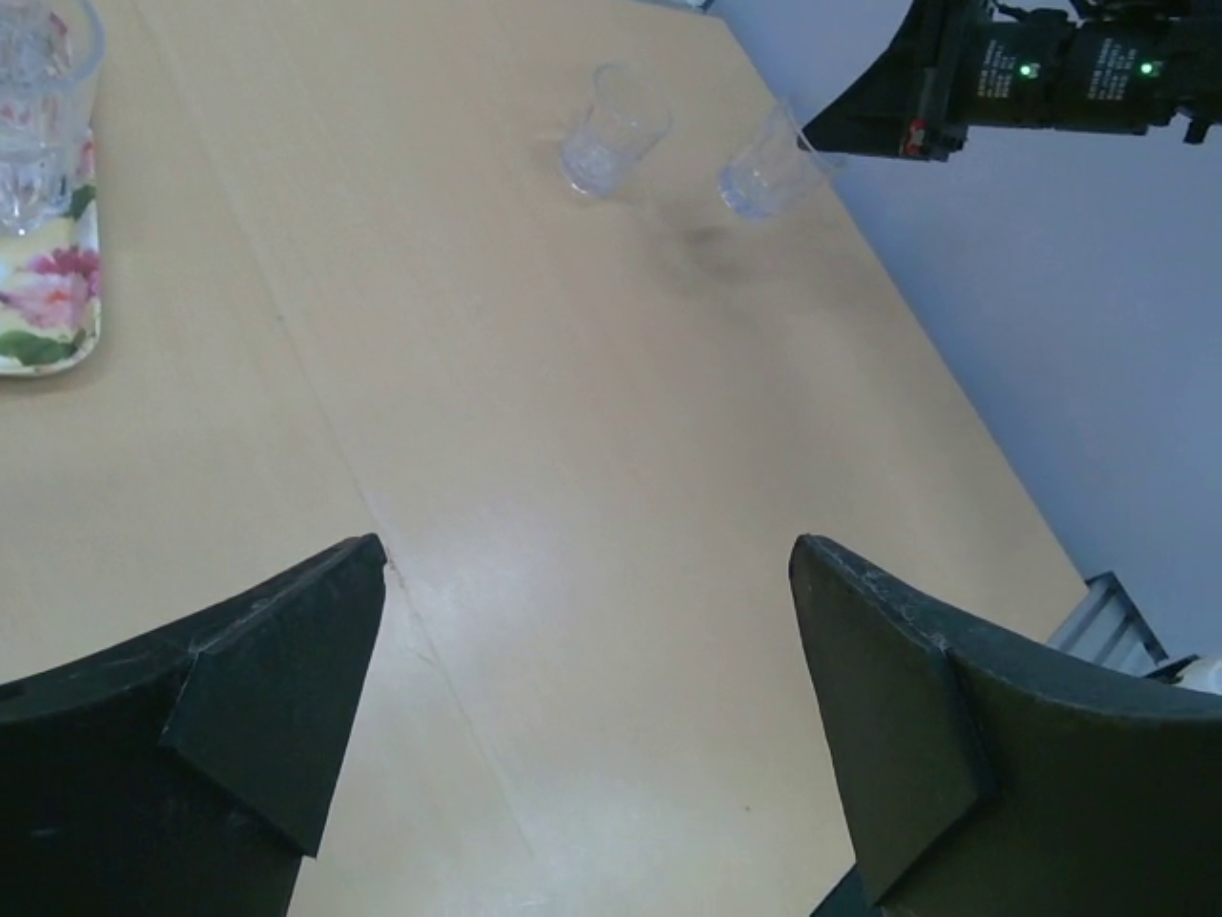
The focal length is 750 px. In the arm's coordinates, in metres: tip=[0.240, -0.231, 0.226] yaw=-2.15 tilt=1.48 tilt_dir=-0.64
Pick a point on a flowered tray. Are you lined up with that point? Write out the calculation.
Flowered tray: pixel (48, 266)
Going straight down, the gripper lands at: (332, 755)
Gap right in the picture: about -0.163 m
Gap up in the picture: about 0.186 m
Picture right, in the arm's axes = (cos(yaw), sin(yaw)) = (cos(-2.15), sin(-2.15)) = (-0.547, -0.837)
Picture up, in the arm's axes = (-sin(yaw), cos(yaw)) = (0.837, -0.547)
Move = gap right * picture right + gap up * picture up = -0.163 * (-0.547, -0.837) + 0.186 * (0.837, -0.547) = (0.245, 0.035) m
New position = tip + move = (0.240, -0.231) + (0.245, 0.035) = (0.485, -0.196) m
Length of the move = sqrt(0.245^2 + 0.035^2) = 0.247 m
Lined up (within 0.02 m)? 0.247 >= 0.02, so no
